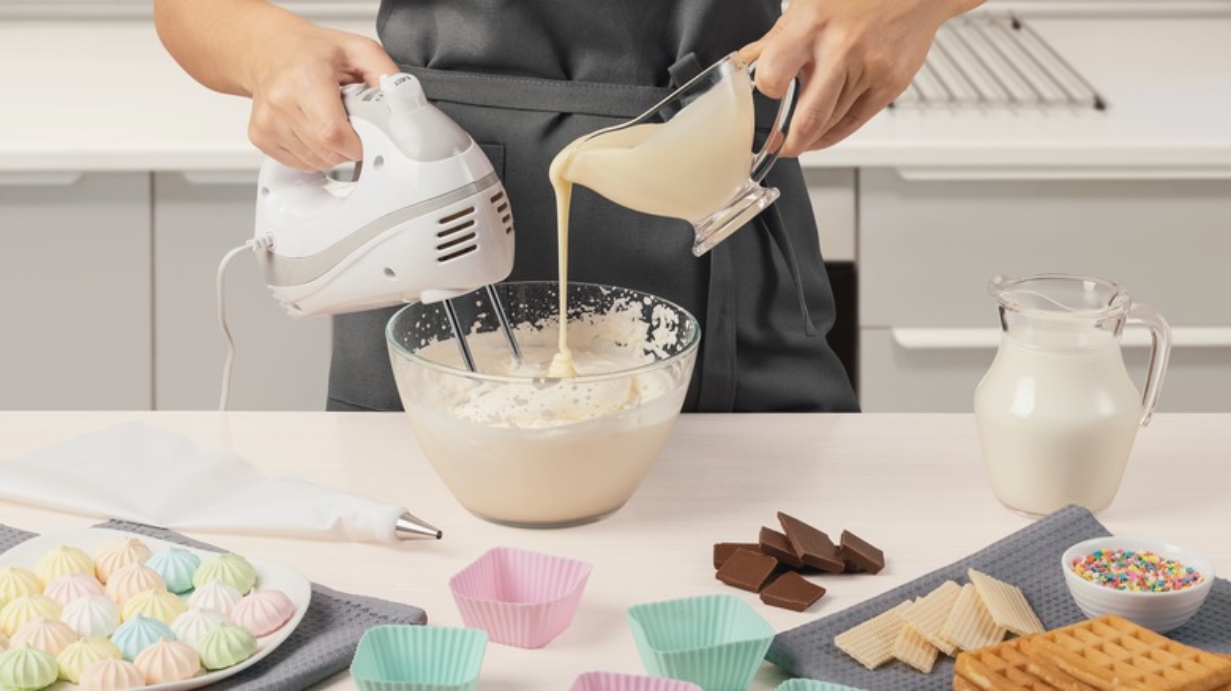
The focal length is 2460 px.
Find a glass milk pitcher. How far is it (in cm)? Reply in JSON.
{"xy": [1062, 392], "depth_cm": 164.2}
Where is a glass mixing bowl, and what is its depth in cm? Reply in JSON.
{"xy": [534, 410], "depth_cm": 163.0}
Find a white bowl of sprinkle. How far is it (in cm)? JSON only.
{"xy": [1138, 579], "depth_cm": 151.5}
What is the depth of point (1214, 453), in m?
1.792
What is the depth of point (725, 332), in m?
1.954
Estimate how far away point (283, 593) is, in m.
1.500
